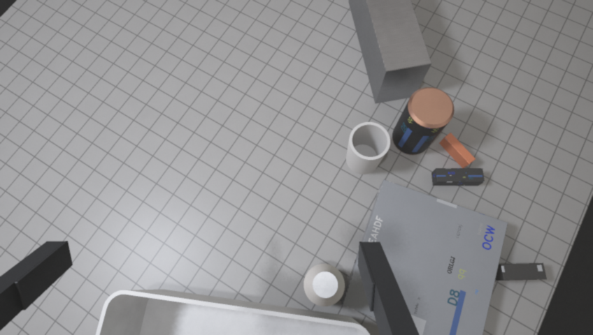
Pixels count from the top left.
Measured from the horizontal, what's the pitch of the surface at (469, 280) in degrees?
0
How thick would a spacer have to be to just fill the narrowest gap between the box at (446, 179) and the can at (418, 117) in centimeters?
4
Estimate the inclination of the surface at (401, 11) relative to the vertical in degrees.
90
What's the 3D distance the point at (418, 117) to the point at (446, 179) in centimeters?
13
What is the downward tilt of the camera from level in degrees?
72
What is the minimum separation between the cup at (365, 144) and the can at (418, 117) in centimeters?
3
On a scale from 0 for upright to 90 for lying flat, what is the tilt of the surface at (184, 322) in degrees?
90
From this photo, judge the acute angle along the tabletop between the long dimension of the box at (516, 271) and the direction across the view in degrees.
1
